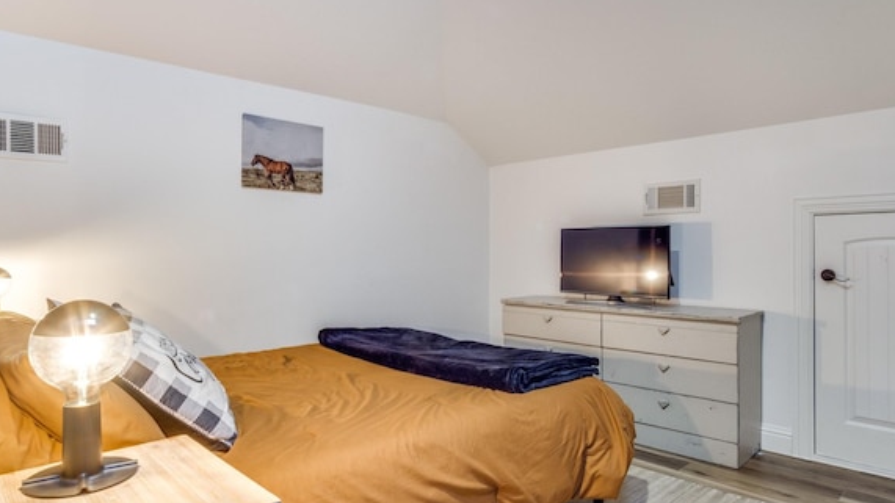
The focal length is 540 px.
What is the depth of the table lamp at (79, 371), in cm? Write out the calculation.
Edges: (79, 300), (79, 495)
True size ≈ 38.0 cm
Apparent size = 495 - 300 = 195 px
Distance = focal length * true size / apparent size = 540 * 38.0 / 195 = 105.2 cm
